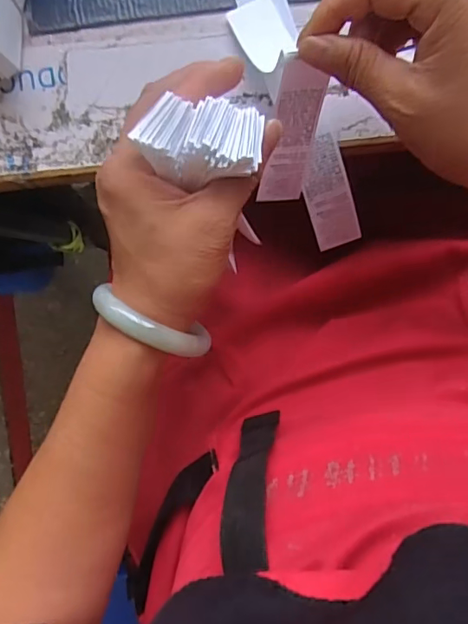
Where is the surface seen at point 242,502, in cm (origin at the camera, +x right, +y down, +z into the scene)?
(0.4, 9.9, 25.7)

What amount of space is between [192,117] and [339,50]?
8.1 centimetres

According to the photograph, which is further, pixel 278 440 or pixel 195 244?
pixel 278 440

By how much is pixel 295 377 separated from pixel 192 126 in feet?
0.587

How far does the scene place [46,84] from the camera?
320 mm

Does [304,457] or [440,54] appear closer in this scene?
[440,54]

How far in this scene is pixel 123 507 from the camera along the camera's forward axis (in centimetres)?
29.4

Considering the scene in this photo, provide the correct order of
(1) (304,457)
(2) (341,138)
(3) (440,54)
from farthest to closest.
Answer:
(2) (341,138) > (1) (304,457) > (3) (440,54)

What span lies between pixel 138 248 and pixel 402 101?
0.142 m

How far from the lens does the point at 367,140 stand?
1.037 feet

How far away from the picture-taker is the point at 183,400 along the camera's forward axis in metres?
0.353

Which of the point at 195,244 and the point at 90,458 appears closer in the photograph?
the point at 195,244

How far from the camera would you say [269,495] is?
0.859 ft

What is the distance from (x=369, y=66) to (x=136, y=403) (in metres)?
0.209

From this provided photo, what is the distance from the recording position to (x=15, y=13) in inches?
11.96

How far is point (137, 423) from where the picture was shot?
28.2cm

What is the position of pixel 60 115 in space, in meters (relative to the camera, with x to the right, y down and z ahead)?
(-0.113, -0.128, 0.321)

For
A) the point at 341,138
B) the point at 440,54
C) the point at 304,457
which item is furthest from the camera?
the point at 341,138

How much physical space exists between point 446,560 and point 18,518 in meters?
0.226

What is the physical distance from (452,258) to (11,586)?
347mm

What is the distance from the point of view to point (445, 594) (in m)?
0.151

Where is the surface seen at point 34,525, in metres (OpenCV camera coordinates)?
(-0.111, 0.118, 0.273)

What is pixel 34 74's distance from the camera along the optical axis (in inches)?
12.56
